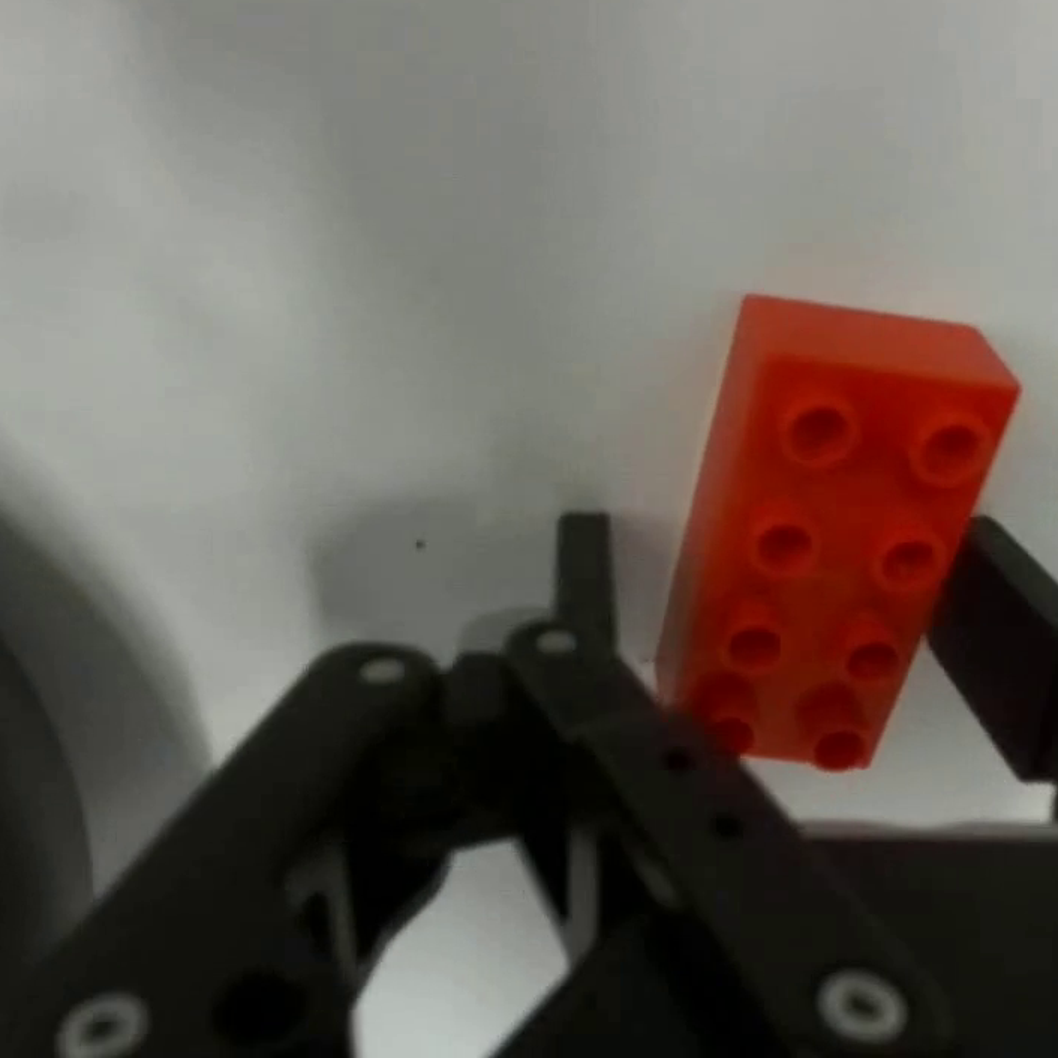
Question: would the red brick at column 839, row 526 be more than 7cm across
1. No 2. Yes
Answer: 1

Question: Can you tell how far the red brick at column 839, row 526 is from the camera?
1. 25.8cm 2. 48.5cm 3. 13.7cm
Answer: 3

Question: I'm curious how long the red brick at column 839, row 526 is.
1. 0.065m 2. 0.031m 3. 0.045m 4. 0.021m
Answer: 1

